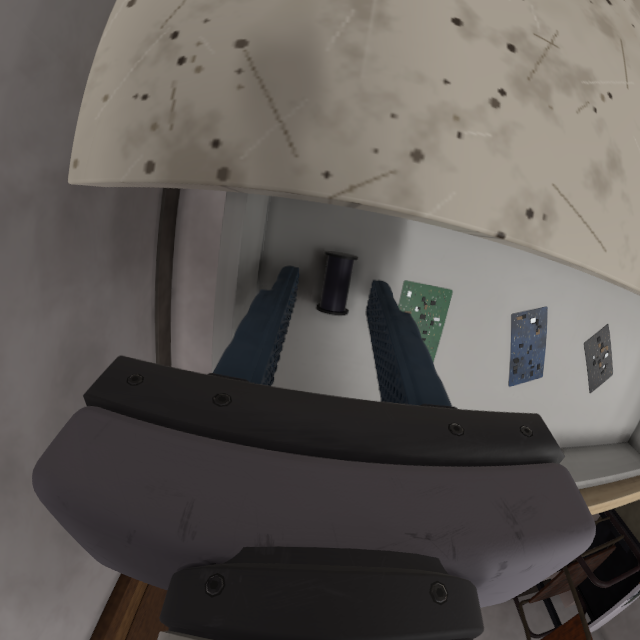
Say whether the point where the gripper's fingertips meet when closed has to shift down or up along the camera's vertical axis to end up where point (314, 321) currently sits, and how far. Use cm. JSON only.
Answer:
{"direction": "down", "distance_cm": 2.0}

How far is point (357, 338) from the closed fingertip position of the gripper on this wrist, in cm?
5.1

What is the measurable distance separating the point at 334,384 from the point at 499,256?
0.547 ft

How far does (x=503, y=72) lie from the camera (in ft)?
0.268

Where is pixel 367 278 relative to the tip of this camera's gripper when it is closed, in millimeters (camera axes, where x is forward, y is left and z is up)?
(20, -25, 10)

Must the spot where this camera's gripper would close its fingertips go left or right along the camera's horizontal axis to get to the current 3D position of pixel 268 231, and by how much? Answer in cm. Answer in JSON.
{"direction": "left", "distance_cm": 4.5}

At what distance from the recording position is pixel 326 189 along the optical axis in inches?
3.90

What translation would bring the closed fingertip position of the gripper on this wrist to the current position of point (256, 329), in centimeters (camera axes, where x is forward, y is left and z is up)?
(-8.4, 3.4, -2.3)

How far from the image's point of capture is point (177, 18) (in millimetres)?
77

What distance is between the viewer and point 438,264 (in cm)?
22.3

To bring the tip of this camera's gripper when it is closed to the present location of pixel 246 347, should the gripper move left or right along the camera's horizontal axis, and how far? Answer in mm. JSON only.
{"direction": "left", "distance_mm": 35}

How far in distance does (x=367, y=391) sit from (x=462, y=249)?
135mm

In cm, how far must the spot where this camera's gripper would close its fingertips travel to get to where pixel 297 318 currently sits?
4.4

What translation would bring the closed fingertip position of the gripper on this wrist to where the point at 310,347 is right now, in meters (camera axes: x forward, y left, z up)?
(0.037, 0.016, -0.040)

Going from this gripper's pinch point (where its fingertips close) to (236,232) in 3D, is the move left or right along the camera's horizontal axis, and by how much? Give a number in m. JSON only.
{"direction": "left", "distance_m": 0.053}

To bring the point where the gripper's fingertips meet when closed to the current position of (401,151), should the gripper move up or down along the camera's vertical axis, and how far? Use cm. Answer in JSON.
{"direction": "up", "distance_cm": 3.7}

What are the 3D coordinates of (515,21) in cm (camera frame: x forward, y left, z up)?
(7.2, -8.1, 12.3)

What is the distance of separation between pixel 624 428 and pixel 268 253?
0.488 m

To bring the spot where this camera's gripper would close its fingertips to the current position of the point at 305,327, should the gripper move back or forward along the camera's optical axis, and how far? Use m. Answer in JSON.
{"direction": "forward", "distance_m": 0.032}

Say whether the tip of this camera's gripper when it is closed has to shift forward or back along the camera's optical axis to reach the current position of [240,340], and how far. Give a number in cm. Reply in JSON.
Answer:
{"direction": "back", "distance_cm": 9.2}
